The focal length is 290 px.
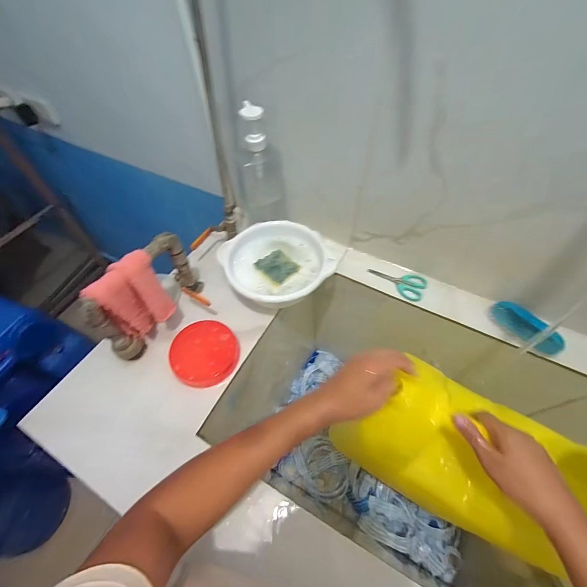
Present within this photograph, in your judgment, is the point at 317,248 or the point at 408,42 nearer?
the point at 408,42

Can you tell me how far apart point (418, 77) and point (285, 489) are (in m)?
0.887

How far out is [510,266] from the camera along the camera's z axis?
52.2 cm

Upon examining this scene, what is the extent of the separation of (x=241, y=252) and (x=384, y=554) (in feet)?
2.266

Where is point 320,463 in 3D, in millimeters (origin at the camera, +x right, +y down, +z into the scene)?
(70, 449, 768)

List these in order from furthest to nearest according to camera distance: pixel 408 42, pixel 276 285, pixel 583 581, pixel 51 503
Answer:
pixel 51 503 > pixel 276 285 > pixel 408 42 > pixel 583 581

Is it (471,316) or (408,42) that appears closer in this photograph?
(408,42)

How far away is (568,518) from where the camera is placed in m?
0.274

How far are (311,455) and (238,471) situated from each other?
21.31 inches

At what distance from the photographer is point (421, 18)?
343mm

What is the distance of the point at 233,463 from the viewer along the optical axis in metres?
0.314

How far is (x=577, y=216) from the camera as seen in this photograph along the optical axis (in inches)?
16.40

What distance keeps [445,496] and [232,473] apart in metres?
0.296

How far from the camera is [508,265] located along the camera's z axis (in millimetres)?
524

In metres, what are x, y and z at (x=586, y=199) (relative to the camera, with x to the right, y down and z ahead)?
(0.402, -0.129, 0.398)

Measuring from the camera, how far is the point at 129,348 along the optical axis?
51.5 cm

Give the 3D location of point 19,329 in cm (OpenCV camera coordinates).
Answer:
(-86.1, 11.4, 91.2)

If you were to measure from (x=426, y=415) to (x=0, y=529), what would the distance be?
4.140 ft

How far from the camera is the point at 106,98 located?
37.81 inches

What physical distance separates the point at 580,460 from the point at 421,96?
53.6 cm

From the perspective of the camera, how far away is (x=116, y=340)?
49.0 centimetres

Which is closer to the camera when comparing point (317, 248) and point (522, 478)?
point (522, 478)

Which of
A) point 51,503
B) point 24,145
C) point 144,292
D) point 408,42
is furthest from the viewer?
point 24,145
